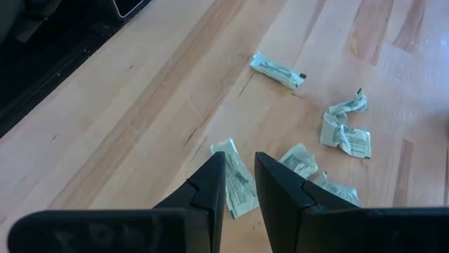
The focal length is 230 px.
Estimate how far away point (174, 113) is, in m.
0.21
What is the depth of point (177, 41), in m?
0.25
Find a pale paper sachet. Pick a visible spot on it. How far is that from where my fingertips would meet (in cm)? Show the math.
Where the fingertips would meet: pixel (245, 164), depth ≈ 10.9 cm
Pale paper sachet: pixel (242, 200), depth ≈ 18.4 cm
Ahead = object depth - fingertip depth = 18.4 - 10.9 = 7.5 cm
Right of the fingertips ≈ 0.5 cm
Down from the fingertips ≈ 4.2 cm
Total distance = √(ahead² + right² + down²) = √(7.5² + 0.5² + 4.2²) = 8.6 cm
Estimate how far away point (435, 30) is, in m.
0.31
